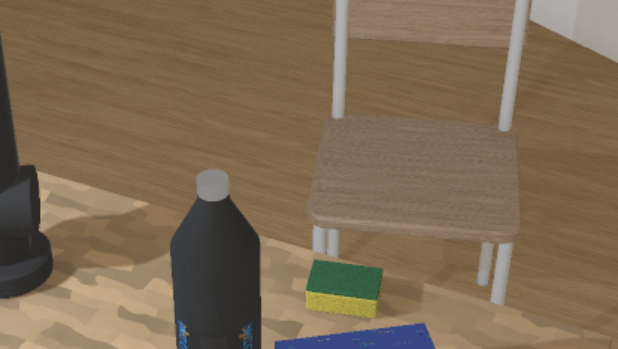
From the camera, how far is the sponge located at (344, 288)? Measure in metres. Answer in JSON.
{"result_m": 1.35}
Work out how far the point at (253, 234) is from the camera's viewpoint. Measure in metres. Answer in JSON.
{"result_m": 1.09}
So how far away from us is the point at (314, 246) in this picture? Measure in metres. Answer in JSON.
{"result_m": 2.37}
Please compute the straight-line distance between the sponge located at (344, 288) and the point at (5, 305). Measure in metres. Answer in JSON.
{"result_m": 0.41}
